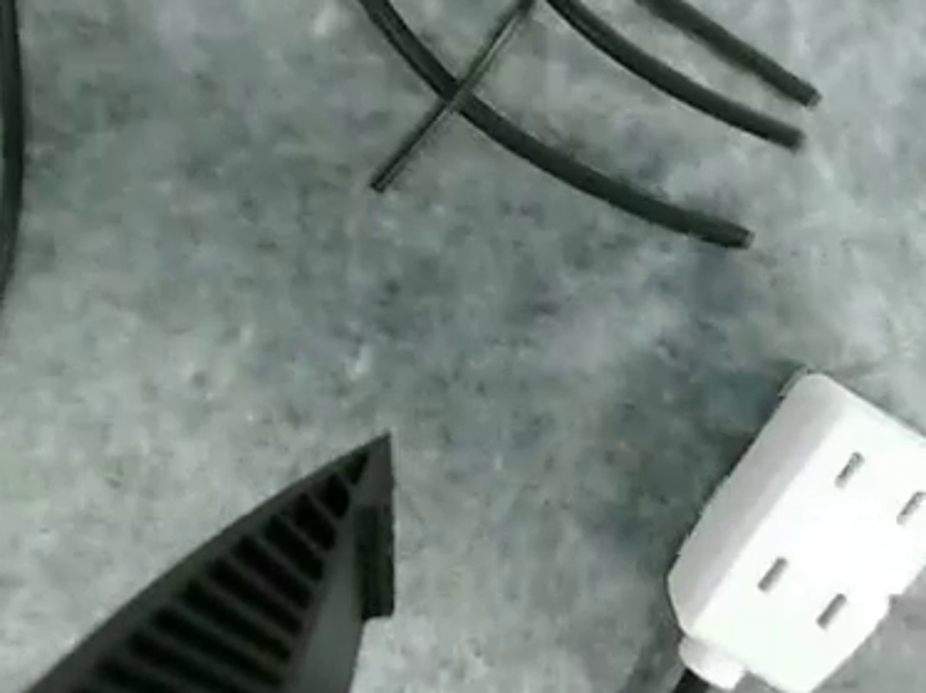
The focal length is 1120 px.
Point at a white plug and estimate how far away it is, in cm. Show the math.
Location: (833, 513)
Edge pixels: (713, 684), (898, 421)
Size in the image = √((898 − 713)² + (684 − 421)²) = 322 px
True size ≈ 5.7 cm
Distance from the camera = focal length × true size ÷ size in the image = 1120 × 5.7 ÷ 322 = 19.8 cm
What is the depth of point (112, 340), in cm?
20.2
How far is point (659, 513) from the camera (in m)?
0.20
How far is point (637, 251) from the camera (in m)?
0.19
